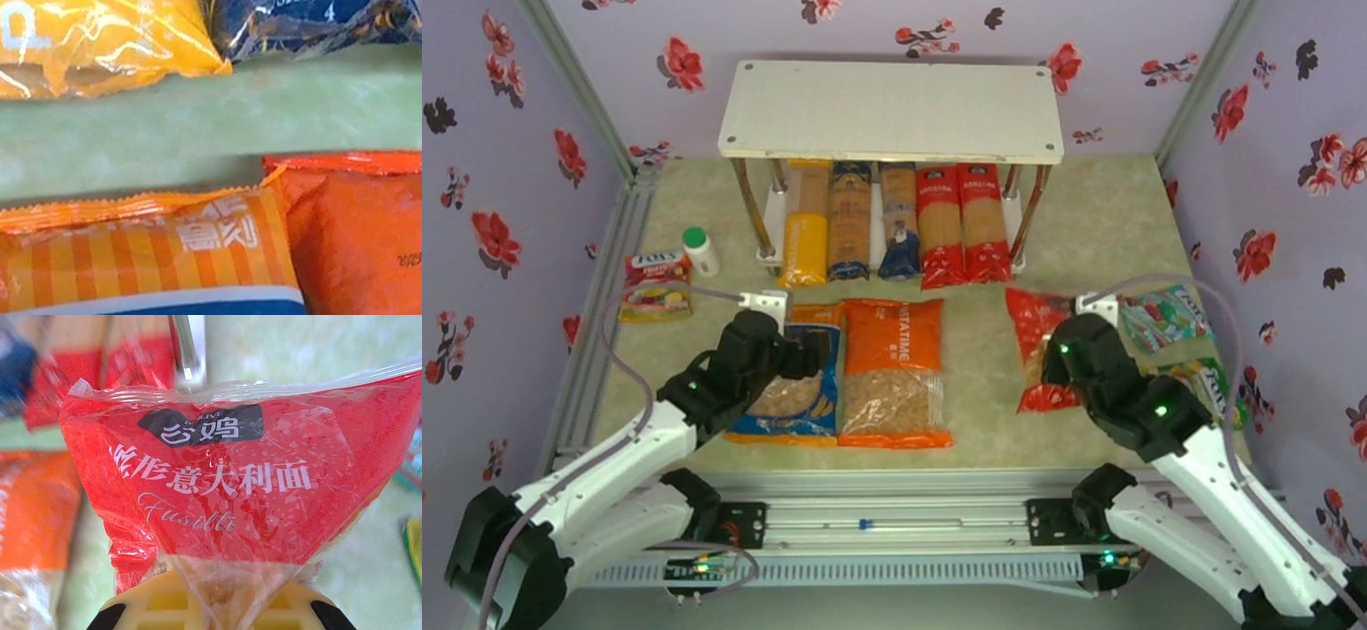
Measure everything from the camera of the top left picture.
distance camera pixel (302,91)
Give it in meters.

Estimated at 0.31 m.

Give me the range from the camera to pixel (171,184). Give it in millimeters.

That's 265 mm.

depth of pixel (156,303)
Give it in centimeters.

Around 18 cm.

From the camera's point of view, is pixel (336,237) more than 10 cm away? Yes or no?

yes

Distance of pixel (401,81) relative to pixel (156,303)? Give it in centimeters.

Around 21 cm, point to point.

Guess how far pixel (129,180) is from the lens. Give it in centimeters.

It's 26 cm away.

